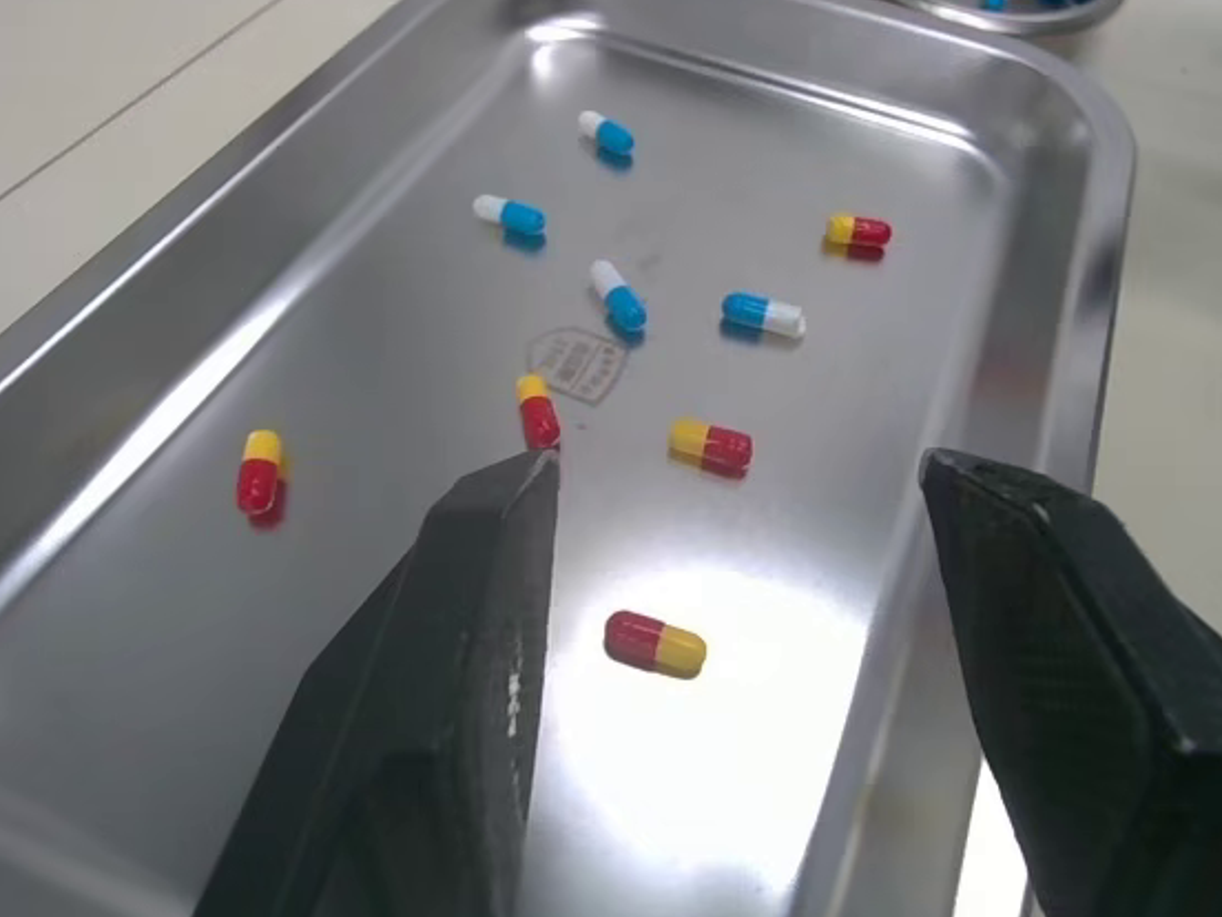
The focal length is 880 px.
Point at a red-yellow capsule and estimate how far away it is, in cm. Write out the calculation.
Position in the image: (654, 643)
Opposite edges: (606, 630), (702, 662)
Span in the image = sqrt((702 - 606)**2 + (662 - 630)**2) = 101 px
Actual span ~ 1.9 cm
Distance from the camera = focal length * actual span / span in the image = 880 * 1.9 / 101 = 16.6 cm
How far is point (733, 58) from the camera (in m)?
0.28
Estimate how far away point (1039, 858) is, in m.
0.07
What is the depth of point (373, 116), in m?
0.23
